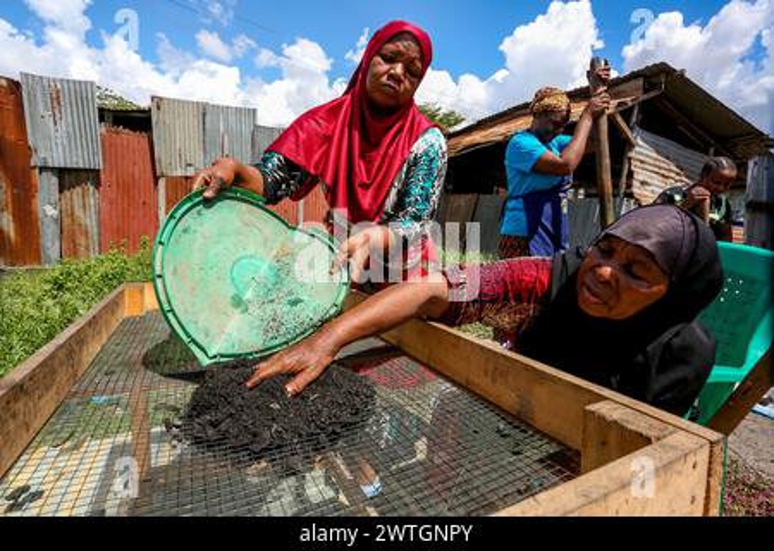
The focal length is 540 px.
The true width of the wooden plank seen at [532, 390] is 0.09 m.
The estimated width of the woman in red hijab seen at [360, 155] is 0.41 m.
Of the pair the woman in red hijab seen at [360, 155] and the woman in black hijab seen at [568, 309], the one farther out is the woman in red hijab.
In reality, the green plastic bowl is 0.38 m wide.
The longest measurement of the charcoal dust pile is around 0.29 m.
